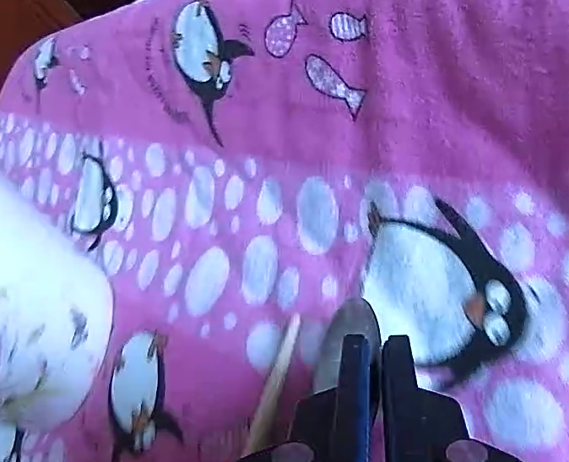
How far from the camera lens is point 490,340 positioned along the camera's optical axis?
120 millimetres

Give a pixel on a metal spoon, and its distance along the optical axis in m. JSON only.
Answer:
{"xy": [360, 316], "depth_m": 0.145}

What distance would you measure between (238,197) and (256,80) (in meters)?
0.044

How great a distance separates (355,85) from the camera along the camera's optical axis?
15.5 centimetres

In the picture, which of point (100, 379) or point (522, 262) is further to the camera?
point (100, 379)

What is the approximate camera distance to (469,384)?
0.119 m

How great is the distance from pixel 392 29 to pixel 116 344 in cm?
15.8

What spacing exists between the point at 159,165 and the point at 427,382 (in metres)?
0.157

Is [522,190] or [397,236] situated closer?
[522,190]

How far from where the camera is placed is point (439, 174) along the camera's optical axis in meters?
0.140

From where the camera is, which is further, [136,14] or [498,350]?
[136,14]

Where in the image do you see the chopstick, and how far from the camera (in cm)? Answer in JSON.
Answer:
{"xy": [279, 380], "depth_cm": 15.1}

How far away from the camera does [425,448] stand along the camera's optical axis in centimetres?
8.0

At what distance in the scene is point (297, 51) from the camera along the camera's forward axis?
168 millimetres

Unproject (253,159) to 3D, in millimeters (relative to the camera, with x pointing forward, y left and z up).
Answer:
(192, 12, 26)

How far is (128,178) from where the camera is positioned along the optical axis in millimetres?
245

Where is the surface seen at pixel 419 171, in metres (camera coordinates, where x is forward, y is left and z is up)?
(0.144, -0.038, 0.017)

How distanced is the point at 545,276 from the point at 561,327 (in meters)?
0.014

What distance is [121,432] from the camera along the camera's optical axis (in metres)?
0.178
